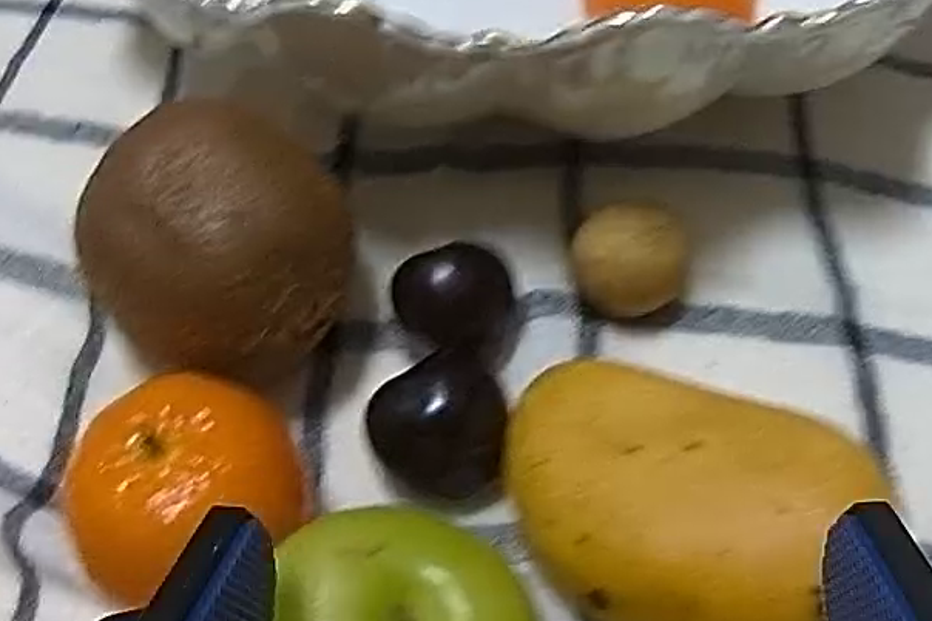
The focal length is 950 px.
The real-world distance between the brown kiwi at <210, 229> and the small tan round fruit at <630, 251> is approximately 86 mm.
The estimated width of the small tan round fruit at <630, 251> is 25 mm.
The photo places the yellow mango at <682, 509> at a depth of 150 mm.
